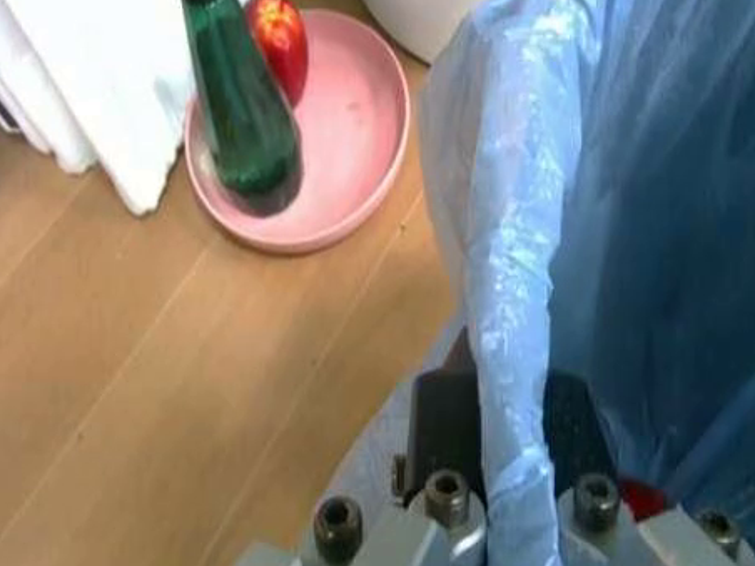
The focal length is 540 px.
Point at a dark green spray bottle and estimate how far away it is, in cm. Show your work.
Pixel: (239, 96)
Endpoints: (196, 89), (271, 74)
Apparent span = √((271 − 196)² + (89 − 74)²) = 76 px
Real span ≈ 5.9 cm
Distance = focal length × real span ÷ apparent span = 540 × 5.9 ÷ 76 = 41.9 cm
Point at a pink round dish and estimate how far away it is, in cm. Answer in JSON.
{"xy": [329, 141], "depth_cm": 53.1}
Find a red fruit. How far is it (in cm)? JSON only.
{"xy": [279, 40], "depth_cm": 48.0}
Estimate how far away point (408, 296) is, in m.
0.481
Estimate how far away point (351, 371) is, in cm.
45.8
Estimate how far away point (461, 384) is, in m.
0.117
